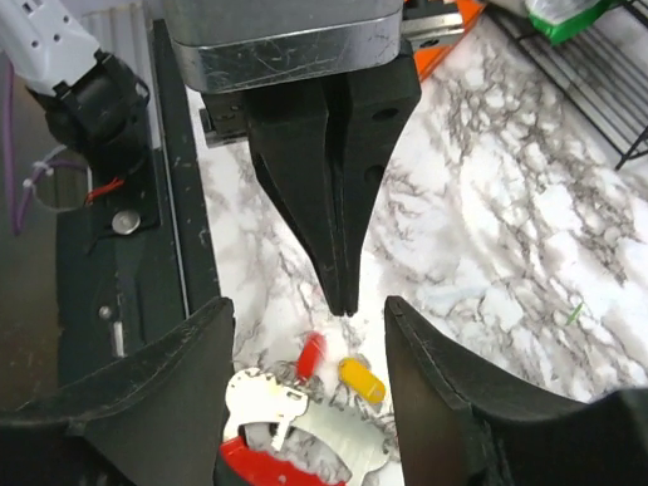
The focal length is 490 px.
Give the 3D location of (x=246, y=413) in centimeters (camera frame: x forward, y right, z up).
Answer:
(43.3, -6.8, -15.0)

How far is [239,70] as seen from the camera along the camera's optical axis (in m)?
0.086

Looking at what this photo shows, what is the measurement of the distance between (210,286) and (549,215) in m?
0.357

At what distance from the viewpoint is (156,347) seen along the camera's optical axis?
10.4 cm

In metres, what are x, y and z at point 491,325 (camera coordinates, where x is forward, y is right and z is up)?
(0.458, 0.156, -0.077)

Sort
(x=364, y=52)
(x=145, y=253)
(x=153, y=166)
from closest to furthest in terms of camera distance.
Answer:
(x=364, y=52)
(x=145, y=253)
(x=153, y=166)

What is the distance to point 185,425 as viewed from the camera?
0.099 m

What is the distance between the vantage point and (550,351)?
1.456ft

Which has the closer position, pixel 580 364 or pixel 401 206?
pixel 580 364

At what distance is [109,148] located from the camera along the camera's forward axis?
516 millimetres

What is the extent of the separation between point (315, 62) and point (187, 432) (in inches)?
3.05

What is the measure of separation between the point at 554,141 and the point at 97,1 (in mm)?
650

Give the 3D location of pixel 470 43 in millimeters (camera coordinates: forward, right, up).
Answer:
(639, 191, 261)

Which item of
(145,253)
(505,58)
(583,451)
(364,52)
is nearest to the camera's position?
(583,451)

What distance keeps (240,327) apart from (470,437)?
0.428 meters

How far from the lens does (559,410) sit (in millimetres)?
65

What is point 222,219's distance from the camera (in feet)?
1.751

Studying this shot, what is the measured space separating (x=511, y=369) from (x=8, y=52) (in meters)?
0.515

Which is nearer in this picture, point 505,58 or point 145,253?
point 145,253

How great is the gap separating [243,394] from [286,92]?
1.182 ft

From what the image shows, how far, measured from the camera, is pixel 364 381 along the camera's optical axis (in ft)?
1.421

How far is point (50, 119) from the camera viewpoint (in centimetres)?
46.4

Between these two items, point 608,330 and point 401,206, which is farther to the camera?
point 401,206
